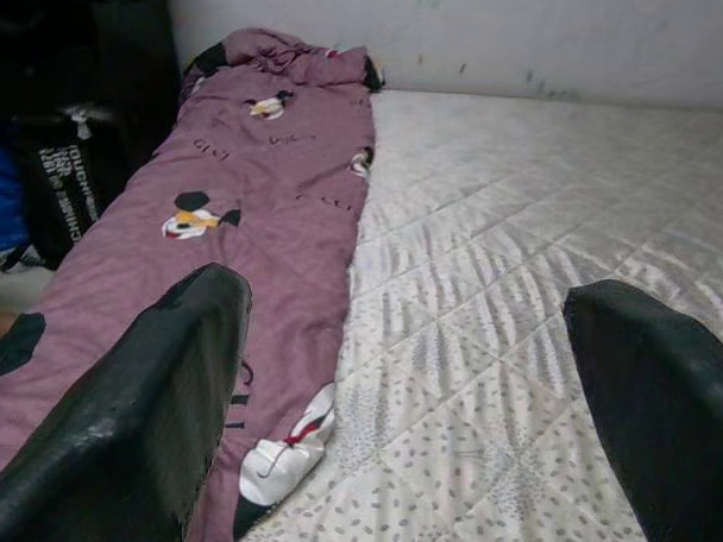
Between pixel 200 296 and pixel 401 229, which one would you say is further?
pixel 401 229

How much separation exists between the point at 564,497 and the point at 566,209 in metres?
0.56

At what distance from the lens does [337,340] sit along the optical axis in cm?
57.7

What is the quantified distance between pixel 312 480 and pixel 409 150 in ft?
2.48

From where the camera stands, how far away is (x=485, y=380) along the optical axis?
1.833 ft

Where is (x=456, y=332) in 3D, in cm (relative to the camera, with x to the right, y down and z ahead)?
(12.1, 7.9, 61.9)

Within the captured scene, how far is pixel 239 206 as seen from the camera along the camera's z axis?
79.5 cm

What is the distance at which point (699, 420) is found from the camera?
2.46 inches

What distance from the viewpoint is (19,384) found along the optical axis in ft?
1.65

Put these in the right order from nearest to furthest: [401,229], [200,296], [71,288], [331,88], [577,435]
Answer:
[200,296]
[577,435]
[71,288]
[401,229]
[331,88]

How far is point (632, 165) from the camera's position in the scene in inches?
40.74

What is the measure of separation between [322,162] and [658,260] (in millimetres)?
592

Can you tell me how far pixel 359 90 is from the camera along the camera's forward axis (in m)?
1.20

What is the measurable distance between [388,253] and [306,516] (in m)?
0.41

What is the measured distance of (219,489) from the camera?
16.24 inches

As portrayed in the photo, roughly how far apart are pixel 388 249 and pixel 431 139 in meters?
0.45

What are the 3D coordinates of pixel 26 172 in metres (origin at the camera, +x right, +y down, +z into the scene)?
(-0.806, -0.236, 1.171)

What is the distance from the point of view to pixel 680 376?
0.215ft

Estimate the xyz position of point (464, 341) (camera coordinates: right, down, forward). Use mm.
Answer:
(129, 89, 606)

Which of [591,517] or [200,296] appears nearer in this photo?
[200,296]

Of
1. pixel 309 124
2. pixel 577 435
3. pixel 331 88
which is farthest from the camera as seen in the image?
pixel 331 88

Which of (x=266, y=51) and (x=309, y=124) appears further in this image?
(x=266, y=51)

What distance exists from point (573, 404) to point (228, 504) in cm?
37.3
